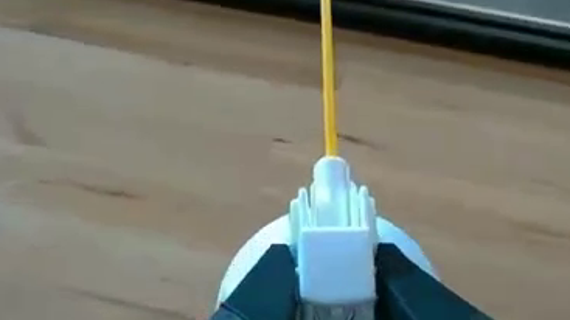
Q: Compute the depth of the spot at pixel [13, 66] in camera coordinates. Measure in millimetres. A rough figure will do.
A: Around 370 mm
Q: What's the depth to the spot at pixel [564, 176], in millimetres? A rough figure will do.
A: Around 304 mm
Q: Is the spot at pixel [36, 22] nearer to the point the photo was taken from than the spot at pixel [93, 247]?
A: No
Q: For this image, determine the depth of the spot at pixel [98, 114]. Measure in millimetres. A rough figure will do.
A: Around 349 mm
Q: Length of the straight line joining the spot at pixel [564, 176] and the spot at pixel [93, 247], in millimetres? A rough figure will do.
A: Around 295 mm
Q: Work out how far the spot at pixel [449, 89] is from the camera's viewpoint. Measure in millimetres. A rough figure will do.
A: Around 334 mm
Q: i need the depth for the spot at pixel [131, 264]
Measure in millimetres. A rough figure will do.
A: Around 306 mm
